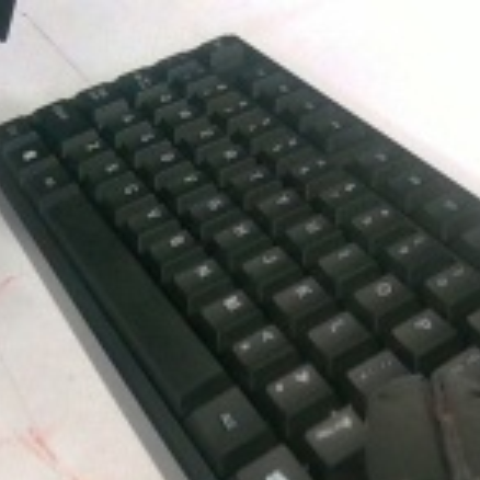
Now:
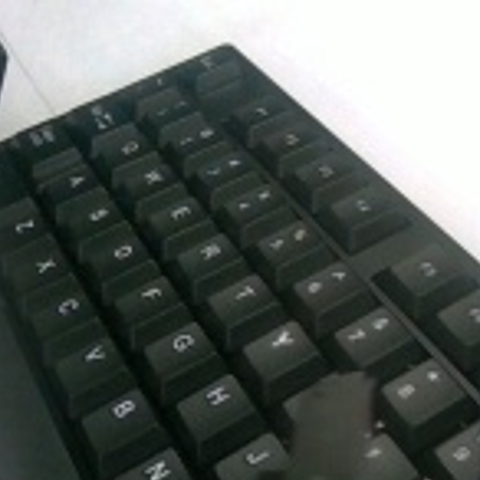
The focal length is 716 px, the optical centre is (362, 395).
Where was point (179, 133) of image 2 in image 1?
[200, 89]
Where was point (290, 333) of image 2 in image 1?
[289, 196]
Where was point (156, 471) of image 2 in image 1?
[203, 271]
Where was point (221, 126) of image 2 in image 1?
[231, 85]
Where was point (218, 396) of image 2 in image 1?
[242, 231]
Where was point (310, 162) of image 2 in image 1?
[298, 102]
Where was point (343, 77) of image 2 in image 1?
[318, 60]
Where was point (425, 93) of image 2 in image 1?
[380, 69]
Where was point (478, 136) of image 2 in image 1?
[419, 95]
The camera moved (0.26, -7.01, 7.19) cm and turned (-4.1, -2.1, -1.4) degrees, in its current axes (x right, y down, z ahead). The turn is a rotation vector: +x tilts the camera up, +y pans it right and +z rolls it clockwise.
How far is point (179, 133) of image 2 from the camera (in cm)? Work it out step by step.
Same point in image 1: (200, 89)
Lens distortion: small
With the camera's turn undone = (200, 89) rotated by (4.1, 2.1, 1.4) degrees = (231, 25)
Disparity in y = 25 − 133 = -108 px
Pixels from centre = 25 − 395 = -370 px
Depth = (focal length × move down − pixels from centre × move ahead) ÷ disparity = (716 × (-7.01) − (-370) × 7.19) ÷ (-108) = (-5019.16 − (-2660.3)) ÷ (-108) = -2358.86 ÷ (-108) = 21.8 cm
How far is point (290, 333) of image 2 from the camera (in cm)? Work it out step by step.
Same point in image 1: (289, 196)
Lens distortion: small
With the camera's turn undone = (289, 196) rotated by (4.1, 2.1, 1.4) degrees = (320, 139)
Disparity in y = 139 − 333 = -194 px
Pixels from centre = 139 − 395 = -256 px
Depth = (focal length × move down − pixels from centre × move ahead) ÷ disparity = (716 × (-7.01) − (-256) × 7.19) ÷ (-194) = (-5019.16 − (-1840.64)) ÷ (-194) = -3178.52 ÷ (-194) = 16.4 cm
